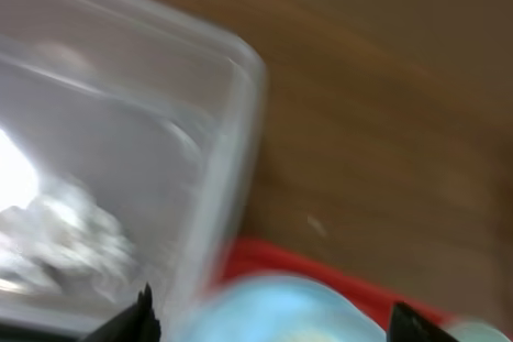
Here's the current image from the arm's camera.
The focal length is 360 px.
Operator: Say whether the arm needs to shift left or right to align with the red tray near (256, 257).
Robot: Going by the photo, left.
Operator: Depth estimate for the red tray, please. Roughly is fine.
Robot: Approximately 0.28 meters.
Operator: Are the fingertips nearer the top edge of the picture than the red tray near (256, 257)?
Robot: No.
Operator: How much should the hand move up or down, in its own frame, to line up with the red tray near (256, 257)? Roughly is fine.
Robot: Shift 0.10 meters down.
